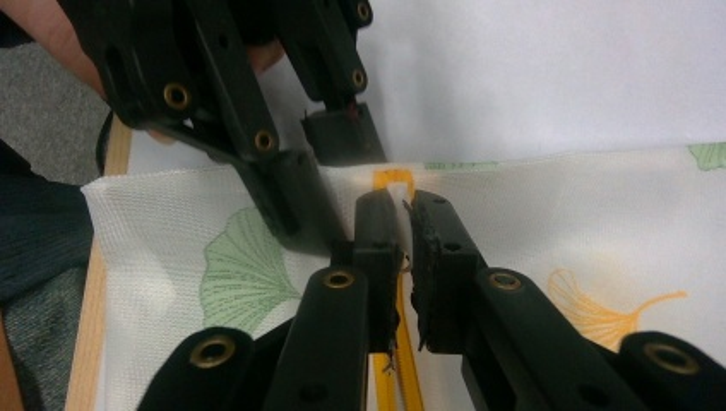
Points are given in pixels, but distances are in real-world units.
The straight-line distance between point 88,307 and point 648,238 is 22 cm.
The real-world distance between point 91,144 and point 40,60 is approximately 30 cm.
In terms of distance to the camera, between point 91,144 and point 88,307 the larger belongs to point 91,144.
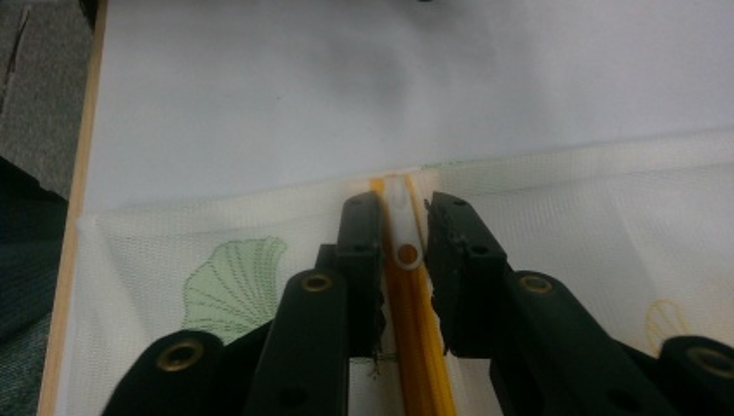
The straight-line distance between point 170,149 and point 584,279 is 14 cm.
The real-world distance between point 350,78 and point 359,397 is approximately 10 cm.
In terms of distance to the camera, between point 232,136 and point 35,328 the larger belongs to point 35,328.
